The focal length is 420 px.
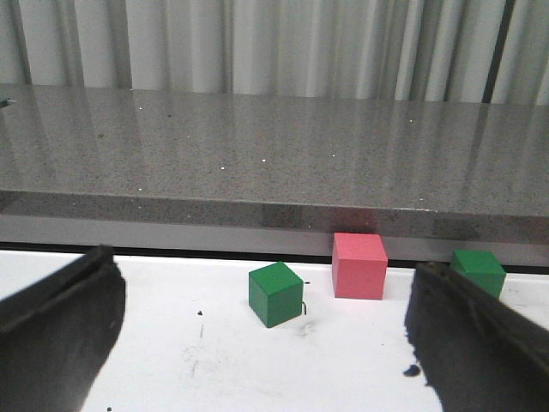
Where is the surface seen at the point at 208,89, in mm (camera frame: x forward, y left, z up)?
(1109, 177, 256)

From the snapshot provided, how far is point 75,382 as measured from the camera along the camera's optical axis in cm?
8.4

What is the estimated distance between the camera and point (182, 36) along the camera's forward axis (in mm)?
1063

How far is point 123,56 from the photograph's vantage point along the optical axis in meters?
1.123

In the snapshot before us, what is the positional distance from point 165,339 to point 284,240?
20.4 cm

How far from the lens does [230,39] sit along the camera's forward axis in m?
1.068

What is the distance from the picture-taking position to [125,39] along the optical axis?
1.104 meters

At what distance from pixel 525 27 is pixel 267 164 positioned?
0.776 m

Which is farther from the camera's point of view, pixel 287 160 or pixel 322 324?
pixel 287 160

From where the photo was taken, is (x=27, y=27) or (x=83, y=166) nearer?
(x=83, y=166)

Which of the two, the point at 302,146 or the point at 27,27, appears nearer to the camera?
the point at 302,146

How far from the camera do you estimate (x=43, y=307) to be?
0.237 ft

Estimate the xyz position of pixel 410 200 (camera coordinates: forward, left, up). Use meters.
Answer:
(0.579, -0.186, -0.018)

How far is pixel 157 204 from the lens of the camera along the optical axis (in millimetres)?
574

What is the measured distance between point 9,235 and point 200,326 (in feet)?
1.096

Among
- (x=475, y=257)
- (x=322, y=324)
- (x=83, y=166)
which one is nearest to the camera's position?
(x=322, y=324)

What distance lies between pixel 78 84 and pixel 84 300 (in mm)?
1239

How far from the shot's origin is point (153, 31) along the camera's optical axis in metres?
1.057

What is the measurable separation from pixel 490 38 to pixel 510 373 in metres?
1.129

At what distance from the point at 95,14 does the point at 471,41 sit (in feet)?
3.052

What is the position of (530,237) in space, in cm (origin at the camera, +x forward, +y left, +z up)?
(56.2, -33.8, -6.7)

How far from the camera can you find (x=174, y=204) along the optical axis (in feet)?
1.879

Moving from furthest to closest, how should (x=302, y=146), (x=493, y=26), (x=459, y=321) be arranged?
1. (x=493, y=26)
2. (x=302, y=146)
3. (x=459, y=321)
